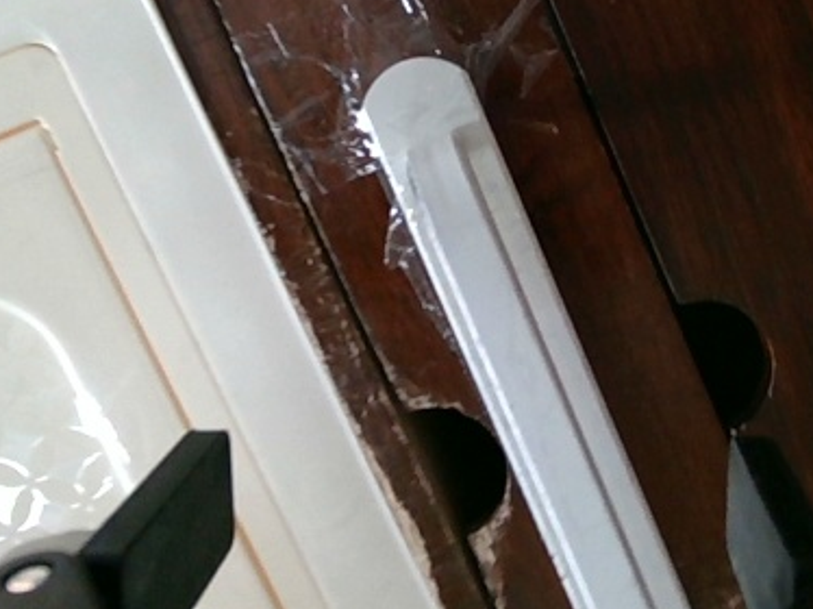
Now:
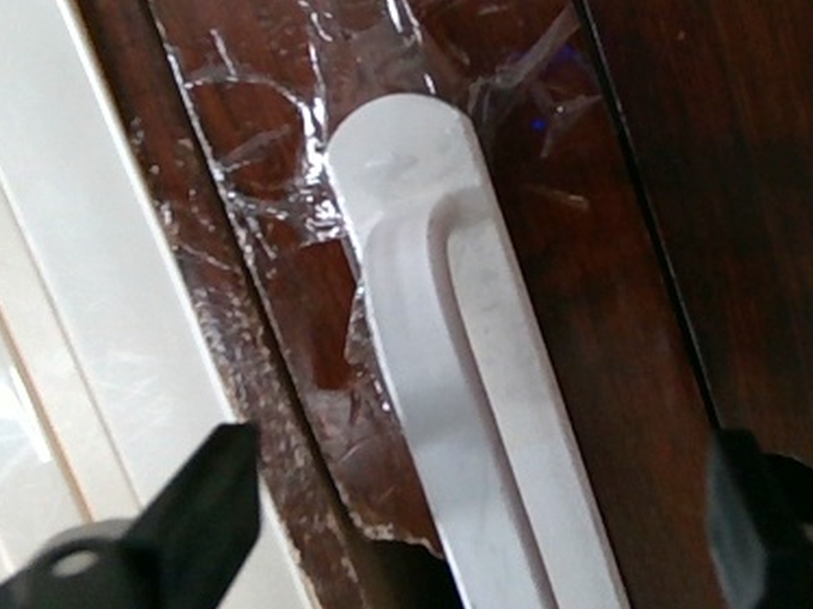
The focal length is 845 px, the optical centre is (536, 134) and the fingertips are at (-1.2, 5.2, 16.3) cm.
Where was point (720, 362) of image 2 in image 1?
[665, 236]
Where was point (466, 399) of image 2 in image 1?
[495, 262]
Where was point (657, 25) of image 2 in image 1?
out of view
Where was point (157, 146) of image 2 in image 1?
[229, 116]
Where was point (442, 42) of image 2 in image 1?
[442, 19]
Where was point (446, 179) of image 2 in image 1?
[453, 118]
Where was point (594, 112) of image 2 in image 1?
[556, 61]
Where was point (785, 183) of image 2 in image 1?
[696, 99]
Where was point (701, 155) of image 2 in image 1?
[635, 85]
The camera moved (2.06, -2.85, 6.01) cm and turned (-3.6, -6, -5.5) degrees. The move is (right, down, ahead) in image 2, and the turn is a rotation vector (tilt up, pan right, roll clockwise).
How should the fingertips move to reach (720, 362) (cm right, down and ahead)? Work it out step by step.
In image 1: (665, 236)
Lens distortion: small
Corrected for the turn = (665, 236) rotated by (3.6, 6, 5.5) degrees = (748, 200)
Shift in y = 200 - 362 = -162 px
Pixels from centre = 200 - 134 = 66 px
Depth = (focal length * move down - pixels from centre * move ahead) / shift = (845 * (-2.85) - 66 * 6.01) / (-162) = (-2408.25 - 396.66) / (-162) = -2804.91 / (-162) = 17.3 cm
Right of the camera = (x - centre x) * depth / focal length = (720 - 536) * 17.3 / 845 = 3.8 cm
Down from the camera = (y - centre y) * depth / focal length = (362 - 134) * 17.3 / 845 = 4.7 cm
From the fingertips = (right, down, depth) - fingertips = (3.8, 4.7, 17.3) - (-1.2, 5.2, 16.3) = (5.0, -0.5, 1.0) cm
Between the fingers? maybe
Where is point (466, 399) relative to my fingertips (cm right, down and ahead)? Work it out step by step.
In image 1: (495, 262)
Lens distortion: small
Corrected for the turn = (495, 262) rotated by (3.6, 6, 5.5) degrees = (574, 208)
Shift in y = 208 - 399 = -191 px
Pixels from centre = 208 - 134 = 74 px
Depth = (focal length * move down - pixels from centre * move ahead) / shift = (845 * (-2.85) - 74 * 6.01) / (-191) = (-2408.25 - 444.74) / (-191) = -2852.99 / (-191) = 14.9 cm
Right of the camera = (x - centre x) * depth / focal length = (466 - 536) * 14.9 / 845 = -1.2 cm
Down from the camera = (y - centre y) * depth / focal length = (399 - 134) * 14.9 / 845 = 4.7 cm
From the fingertips = (right, down, depth) - fingertips = (-1.2, 4.7, 14.9) - (-1.2, 5.2, 16.3) = (0.0, -0.5, -1.4) cm
Between the fingers? yes
